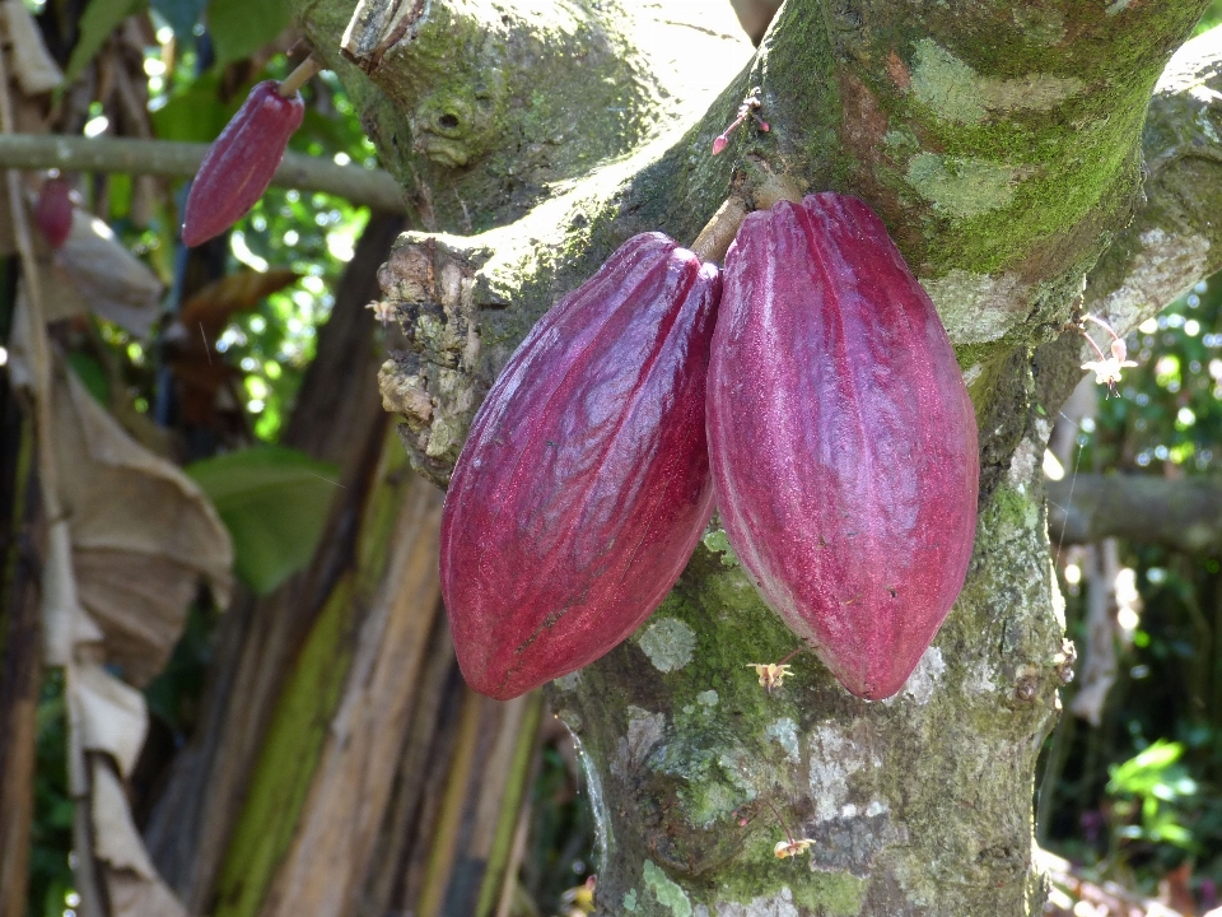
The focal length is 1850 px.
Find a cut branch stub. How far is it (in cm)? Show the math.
Location: (434, 348)
Endpoints: (432, 236), (434, 483)
Size in the image = √((434 − 432)² + (483 − 236)²) = 247 px
Actual size ≈ 8.7 cm
Distance = focal length × actual size / size in the image = 1850 × 8.7 / 247 = 65.2 cm
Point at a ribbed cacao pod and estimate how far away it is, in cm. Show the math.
Location: (842, 437)
Endpoints: (803, 204), (884, 697)
Size in the image = √((884 − 803)² + (697 − 204)²) = 500 px
Actual size ≈ 14.7 cm
Distance = focal length × actual size / size in the image = 1850 × 14.7 / 500 = 54.4 cm
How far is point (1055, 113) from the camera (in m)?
0.556
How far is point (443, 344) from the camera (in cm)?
64.8
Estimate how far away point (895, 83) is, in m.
0.565
